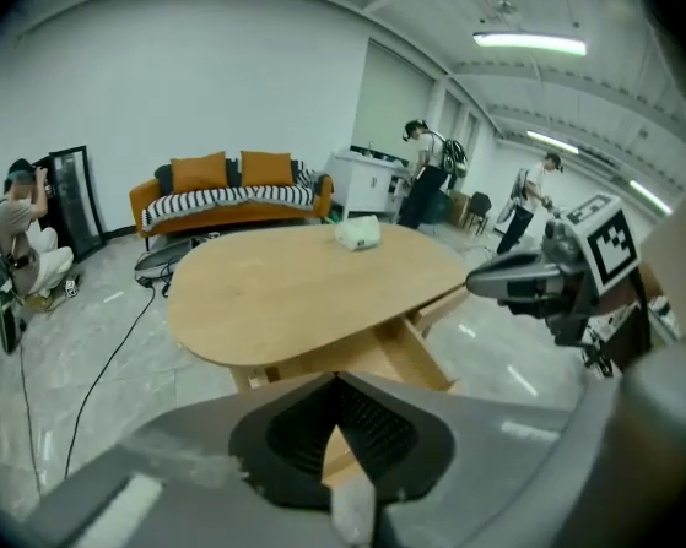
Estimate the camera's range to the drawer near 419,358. approximately 1.2 ft
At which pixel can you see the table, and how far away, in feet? 302,291, 1.3 ft
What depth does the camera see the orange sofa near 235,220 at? approximately 4.4 ft
